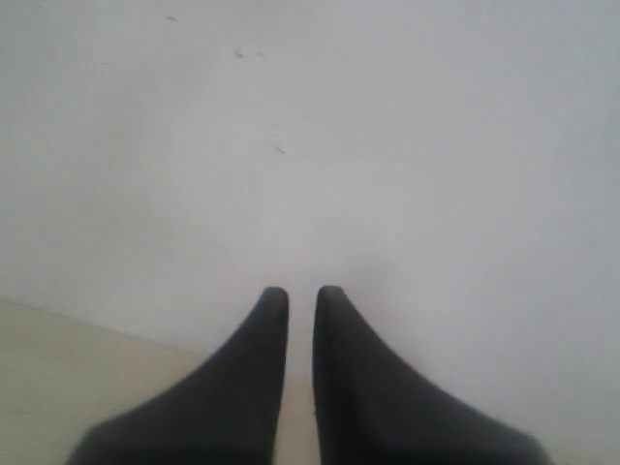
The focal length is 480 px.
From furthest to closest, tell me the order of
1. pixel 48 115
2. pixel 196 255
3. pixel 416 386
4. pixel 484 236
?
1. pixel 484 236
2. pixel 196 255
3. pixel 48 115
4. pixel 416 386

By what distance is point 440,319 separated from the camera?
74.6 centimetres

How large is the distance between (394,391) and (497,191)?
0.68 metres

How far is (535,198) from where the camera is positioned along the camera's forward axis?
711 mm

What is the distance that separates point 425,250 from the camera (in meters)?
0.71

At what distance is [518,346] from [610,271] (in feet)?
0.61

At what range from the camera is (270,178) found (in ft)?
2.06

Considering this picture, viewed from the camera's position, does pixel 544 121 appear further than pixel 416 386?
Yes

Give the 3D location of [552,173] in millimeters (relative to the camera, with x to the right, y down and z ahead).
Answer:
(358, -55, 703)

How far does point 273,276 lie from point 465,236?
292 mm

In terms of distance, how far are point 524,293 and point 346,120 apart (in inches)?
16.00

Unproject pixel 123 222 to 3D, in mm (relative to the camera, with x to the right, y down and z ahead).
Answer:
(-233, 14, 605)

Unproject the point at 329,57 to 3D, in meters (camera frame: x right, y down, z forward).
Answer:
(0.028, -0.191, 0.594)

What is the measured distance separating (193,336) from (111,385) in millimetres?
138

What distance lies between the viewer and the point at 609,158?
0.71m

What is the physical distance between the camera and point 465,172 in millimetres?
680

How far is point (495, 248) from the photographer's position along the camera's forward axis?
727 mm

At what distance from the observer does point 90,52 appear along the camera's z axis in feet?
1.76

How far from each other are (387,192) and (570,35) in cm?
31.8

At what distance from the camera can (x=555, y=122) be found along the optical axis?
678 mm

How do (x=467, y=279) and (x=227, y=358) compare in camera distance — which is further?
(x=467, y=279)

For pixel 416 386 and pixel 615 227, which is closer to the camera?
pixel 416 386

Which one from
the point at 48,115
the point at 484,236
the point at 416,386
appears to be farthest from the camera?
the point at 484,236
